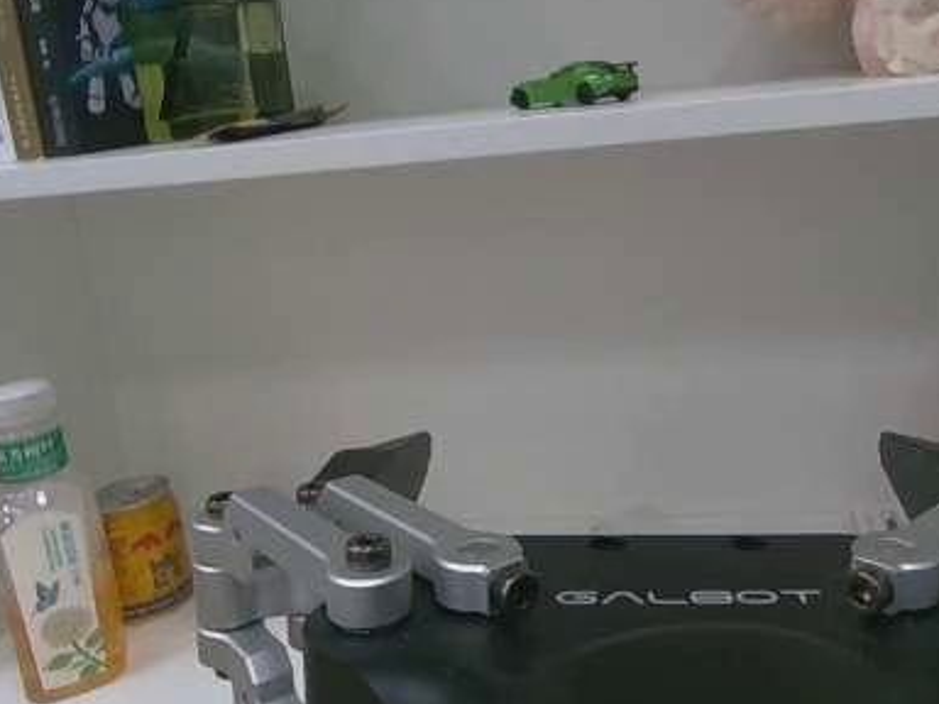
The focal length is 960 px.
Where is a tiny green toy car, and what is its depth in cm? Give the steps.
Position in the image: (585, 84)
Opposite edges: (513, 89), (638, 78)
Apparent span = sqrt((638 - 513)^2 + (89 - 78)^2) = 125 px
Real span ≈ 7.7 cm
Distance = focal length * real span / apparent span = 960 * 7.7 / 125 = 59.1 cm
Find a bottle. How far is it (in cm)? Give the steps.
Position in the image: (62, 602)
Opposite edges: (17, 381), (79, 693)
Apparent span = sqrt((79 - 17)^2 + (693 - 381)^2) = 318 px
Real span ≈ 20.7 cm
Distance = focal length * real span / apparent span = 960 * 20.7 / 318 = 62.5 cm
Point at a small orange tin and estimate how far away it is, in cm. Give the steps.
Position in the image: (140, 509)
Opposite edges: (131, 477), (162, 608)
Apparent span = sqrt((162 - 131)^2 + (608 - 477)^2) = 135 px
Real span ≈ 9.9 cm
Distance = focal length * real span / apparent span = 960 * 9.9 / 135 = 70.4 cm
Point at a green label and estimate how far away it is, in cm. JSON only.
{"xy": [25, 460], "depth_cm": 59.8}
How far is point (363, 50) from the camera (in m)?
0.740
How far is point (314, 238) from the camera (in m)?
0.777
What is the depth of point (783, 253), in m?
0.722
